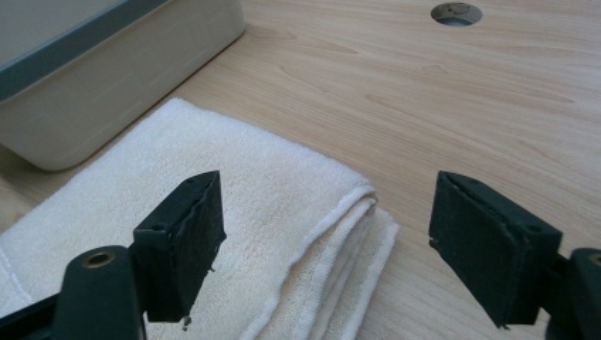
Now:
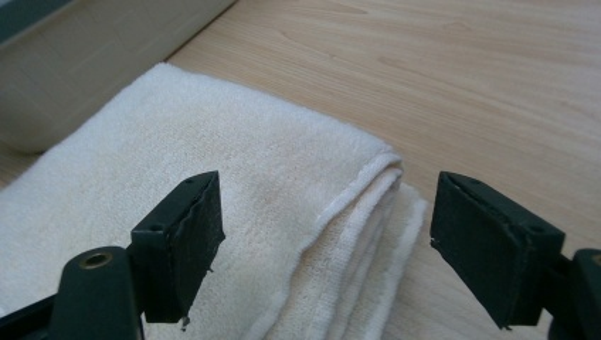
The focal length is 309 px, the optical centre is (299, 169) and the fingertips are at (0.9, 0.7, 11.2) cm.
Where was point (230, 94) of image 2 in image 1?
[235, 130]
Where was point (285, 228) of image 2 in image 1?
[278, 246]
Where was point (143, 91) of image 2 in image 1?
[160, 124]
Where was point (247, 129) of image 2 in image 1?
[248, 161]
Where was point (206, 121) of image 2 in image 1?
[214, 153]
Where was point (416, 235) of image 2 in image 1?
[388, 254]
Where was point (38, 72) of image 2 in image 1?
[66, 102]
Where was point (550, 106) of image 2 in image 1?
[510, 144]
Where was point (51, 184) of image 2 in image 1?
[83, 204]
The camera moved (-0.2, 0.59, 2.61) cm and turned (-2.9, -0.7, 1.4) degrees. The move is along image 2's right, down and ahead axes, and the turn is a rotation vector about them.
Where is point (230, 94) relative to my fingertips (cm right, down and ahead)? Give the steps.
Match in image 1: (235, 130)
Lens distortion: small
With the camera's turn undone = (235, 130) rotated by (2.9, 0.7, -1.4) degrees = (237, 116)
Disparity in y = 116 - 94 = 22 px
Pixels from centre = 116 - 169 = -53 px
Depth = (focal length * move down - pixels from centre * move ahead) / disparity = (309 * 0.59 - (-53) * 2.61) / 22 = (182.31 - (-138.33)) / 22 = 320.64 / 22 = 14.6 cm
Right of the camera = (x - centre x) * depth / focal length = (230 - 299) * 14.6 / 309 = -3.3 cm
Down from the camera = (y - centre y) * depth / focal length = (94 - 169) * 14.6 / 309 = -3.5 cm
From the fingertips = (right, down, depth) - fingertips = (-3.3, -3.5, 14.6) - (0.9, 0.7, 11.2) = (-4.2, -4.2, 3.4) cm
Between the fingers? no
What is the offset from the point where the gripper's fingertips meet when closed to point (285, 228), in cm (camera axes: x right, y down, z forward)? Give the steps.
Match in image 1: (278, 246)
Lens distortion: small
With the camera's turn undone = (278, 246) rotated by (2.9, 0.7, -1.4) degrees = (284, 230)
Disparity in y = 230 - 228 = 2 px, too small to triangulate
Estimated depth: about 11.3 cm
Right of the camera = (x - centre x) * depth / focal length = (285 - 299) * 11.3 / 309 = -0.5 cm
Down from the camera = (y - centre y) * depth / focal length = (228 - 169) * 11.3 / 309 = 2.2 cm
From the fingertips = (right, down, depth) - fingertips = (-0.5, 2.2, 11.3) - (0.9, 0.7, 11.2) = (-1.4, 1.5, 0.1) cm
Between the fingers? maybe
